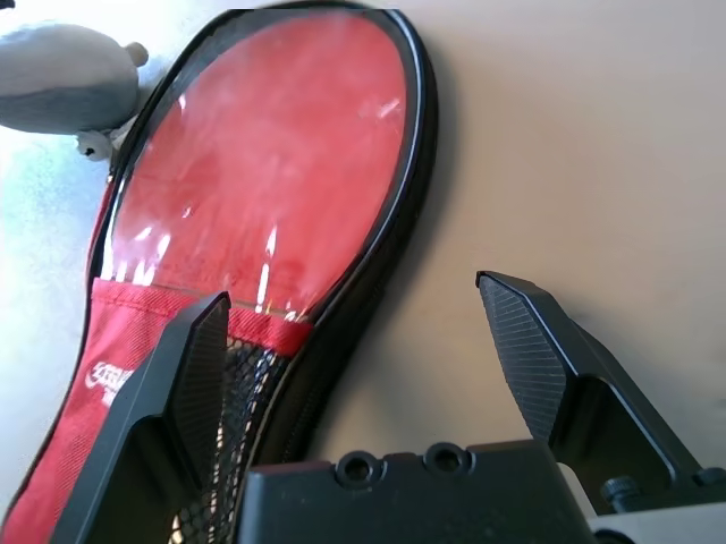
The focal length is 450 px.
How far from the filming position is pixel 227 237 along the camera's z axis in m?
0.201

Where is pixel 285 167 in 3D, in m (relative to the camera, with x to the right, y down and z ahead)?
(-0.032, -0.048, 0.205)

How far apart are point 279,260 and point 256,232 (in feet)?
0.066

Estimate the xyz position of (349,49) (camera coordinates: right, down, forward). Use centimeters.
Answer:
(-0.3, -10.4, 20.8)

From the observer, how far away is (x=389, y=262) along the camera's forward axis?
169 millimetres

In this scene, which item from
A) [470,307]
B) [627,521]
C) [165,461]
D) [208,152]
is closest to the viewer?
[627,521]

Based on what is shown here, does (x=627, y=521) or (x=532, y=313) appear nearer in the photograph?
(x=627, y=521)

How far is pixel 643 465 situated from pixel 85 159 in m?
0.338

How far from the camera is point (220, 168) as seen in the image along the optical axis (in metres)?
0.221

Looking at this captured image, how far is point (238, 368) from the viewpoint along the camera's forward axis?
0.167 m

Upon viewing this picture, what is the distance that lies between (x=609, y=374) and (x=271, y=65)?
0.706 ft

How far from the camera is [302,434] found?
164mm

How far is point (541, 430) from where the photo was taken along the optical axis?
0.095 metres

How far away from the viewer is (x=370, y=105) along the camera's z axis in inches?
7.62

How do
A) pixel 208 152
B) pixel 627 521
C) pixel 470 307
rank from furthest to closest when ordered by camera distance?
pixel 208 152 → pixel 470 307 → pixel 627 521

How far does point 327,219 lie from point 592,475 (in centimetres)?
13.0

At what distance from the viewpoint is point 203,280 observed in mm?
194

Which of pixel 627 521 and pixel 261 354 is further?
pixel 261 354

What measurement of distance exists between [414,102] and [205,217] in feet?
0.357

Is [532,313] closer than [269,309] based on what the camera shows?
Yes

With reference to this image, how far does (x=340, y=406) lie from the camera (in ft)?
0.538

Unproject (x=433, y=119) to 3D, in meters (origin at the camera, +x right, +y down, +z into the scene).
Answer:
(0.031, -0.061, 0.180)

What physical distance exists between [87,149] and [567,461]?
304mm
